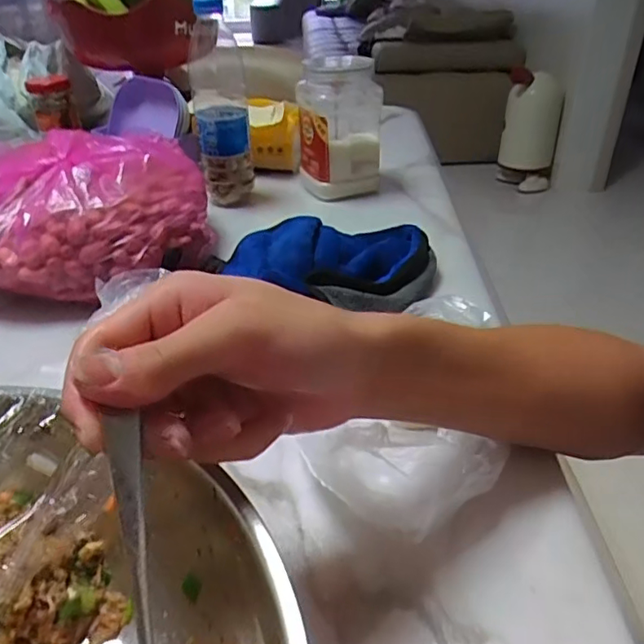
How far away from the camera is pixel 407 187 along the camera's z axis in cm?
74.8

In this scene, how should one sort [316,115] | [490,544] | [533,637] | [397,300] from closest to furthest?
[533,637]
[490,544]
[397,300]
[316,115]

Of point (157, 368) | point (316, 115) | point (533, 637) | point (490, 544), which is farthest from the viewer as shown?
point (316, 115)

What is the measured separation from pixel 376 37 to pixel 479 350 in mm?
2537

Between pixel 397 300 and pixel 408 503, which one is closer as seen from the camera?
pixel 408 503

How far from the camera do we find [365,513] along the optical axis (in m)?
0.303

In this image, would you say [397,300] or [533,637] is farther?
[397,300]

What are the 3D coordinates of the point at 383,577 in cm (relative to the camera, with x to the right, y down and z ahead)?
(3.2, 13.1, 28.9)

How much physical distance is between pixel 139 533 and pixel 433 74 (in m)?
2.843

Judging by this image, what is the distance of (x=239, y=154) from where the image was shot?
66.4 centimetres

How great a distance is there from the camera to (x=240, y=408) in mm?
241

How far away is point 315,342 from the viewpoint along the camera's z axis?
22.6 cm

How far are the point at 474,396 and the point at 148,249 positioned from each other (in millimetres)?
321

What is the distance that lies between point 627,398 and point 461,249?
0.314 meters

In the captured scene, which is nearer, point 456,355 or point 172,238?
point 456,355

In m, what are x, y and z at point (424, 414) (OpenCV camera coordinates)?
(0.055, 0.049, 0.300)

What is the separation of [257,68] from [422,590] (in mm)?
1159

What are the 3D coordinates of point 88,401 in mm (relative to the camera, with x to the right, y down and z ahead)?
(-81, 28, 194)

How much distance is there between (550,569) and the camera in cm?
29.3

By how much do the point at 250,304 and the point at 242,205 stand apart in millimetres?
502

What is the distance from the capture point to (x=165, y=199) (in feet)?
1.722

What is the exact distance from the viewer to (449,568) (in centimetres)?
29.0

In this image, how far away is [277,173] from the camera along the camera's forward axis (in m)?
0.773
